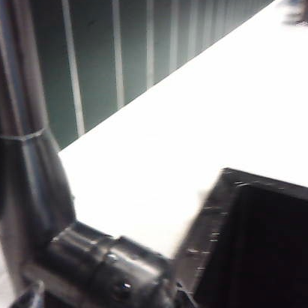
In the camera picture, the jaws need to travel toward the pipe at <18, 128> by going up.
Seen from the wrist camera, the pipe at <18, 128> is offset from the fingertips by 0.042 m to the left.
The axial distance from the jaws to the pipe at <18, 128> is 0.064 m.
